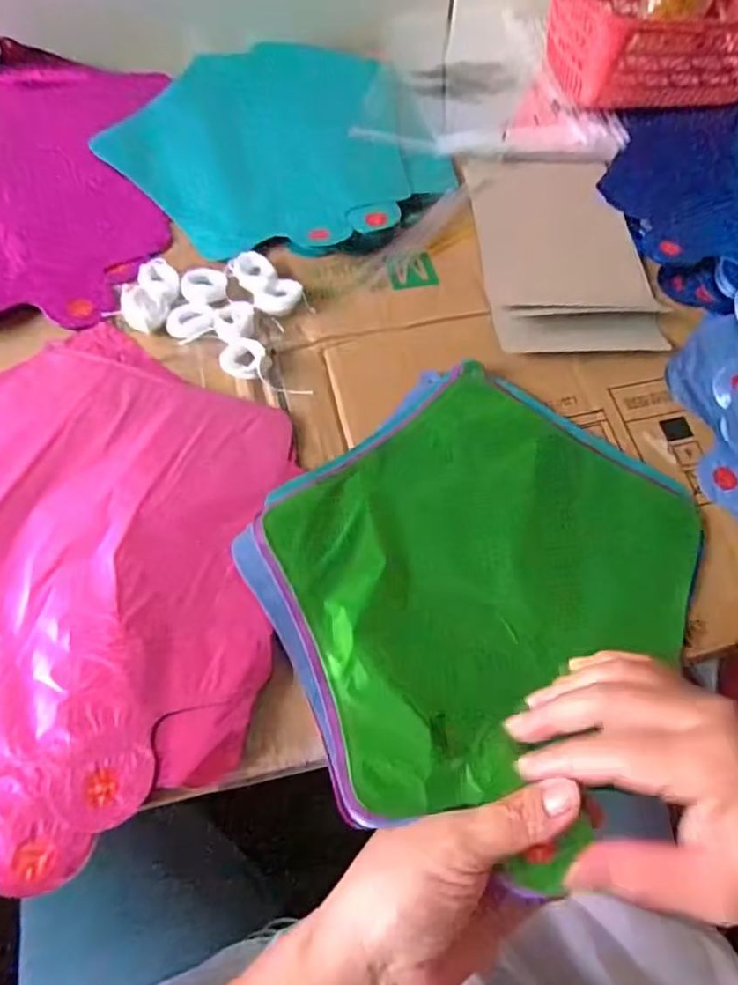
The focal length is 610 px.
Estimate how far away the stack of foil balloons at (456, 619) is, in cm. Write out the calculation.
Edge pixels: (346, 770), (694, 500)
Physical size ≈ 23.7 cm
Size in the image = √((694 - 346)² + (770 - 500)²) = 440 px
Distance from the camera = focal length × physical size / size in the image = 610 × 23.7 / 440 = 32.9 cm
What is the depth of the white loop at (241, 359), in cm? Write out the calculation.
Edge pixels: (218, 359), (270, 359)
Physical size ≈ 3.3 cm
Size in the image = 270 - 218 = 52 px
Distance from the camera = focal length × physical size / size in the image = 610 × 3.3 / 52 = 38.7 cm
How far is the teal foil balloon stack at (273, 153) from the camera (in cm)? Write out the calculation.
Edge pixels: (95, 156), (449, 158)
Physical size ≈ 27.5 cm
Size in the image = √((449 - 95)² + (158 - 156)²) = 354 px
Distance from the camera = focal length × physical size / size in the image = 610 × 27.5 / 354 = 47.4 cm
